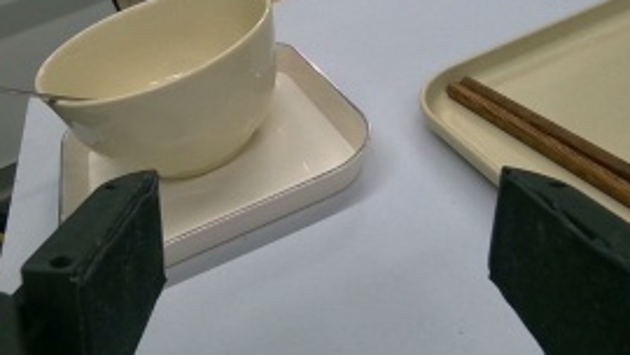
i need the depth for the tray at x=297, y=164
Roughly 25.1 cm.
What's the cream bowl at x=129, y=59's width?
9.7 cm wide.
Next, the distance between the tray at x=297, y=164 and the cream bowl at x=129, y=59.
Somewhere around 12.3 cm.
